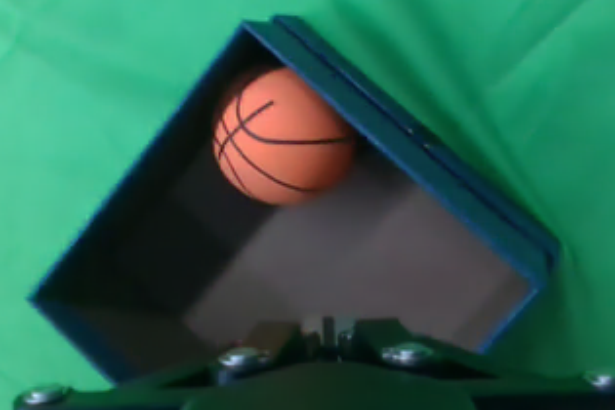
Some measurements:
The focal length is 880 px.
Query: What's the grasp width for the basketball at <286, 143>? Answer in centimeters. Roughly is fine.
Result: Approximately 5 centimeters.
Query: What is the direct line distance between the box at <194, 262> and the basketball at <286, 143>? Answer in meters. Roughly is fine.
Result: Close to 0.11 meters.
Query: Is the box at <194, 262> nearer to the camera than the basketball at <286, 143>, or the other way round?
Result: Going with the basketball.
